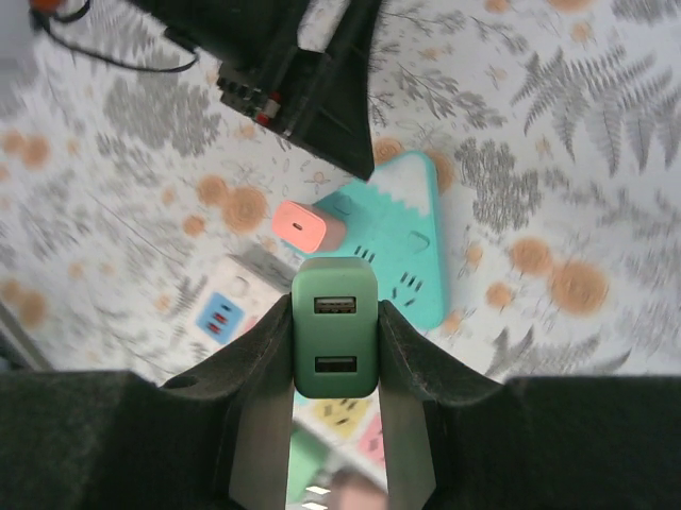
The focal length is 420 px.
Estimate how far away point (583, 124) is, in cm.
33.1
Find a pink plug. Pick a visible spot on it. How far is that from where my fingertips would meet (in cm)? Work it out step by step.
Where the fingertips would meet: pixel (337, 307), depth ~ 14.9 cm
Pink plug: pixel (305, 227), depth ~ 29.6 cm
Ahead = object depth - fingertip depth = 29.6 - 14.9 = 14.7 cm
Right of the fingertips ~ -2.4 cm
Down from the fingertips ~ -3.7 cm
Straight-line distance = sqrt(ahead**2 + right**2 + down**2) = sqrt(14.7**2 + (-2.4)**2 + (-3.7)**2) = 15.3 cm
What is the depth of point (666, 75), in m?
0.321
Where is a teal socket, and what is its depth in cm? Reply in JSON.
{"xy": [334, 292], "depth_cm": 12.5}
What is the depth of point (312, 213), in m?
0.295
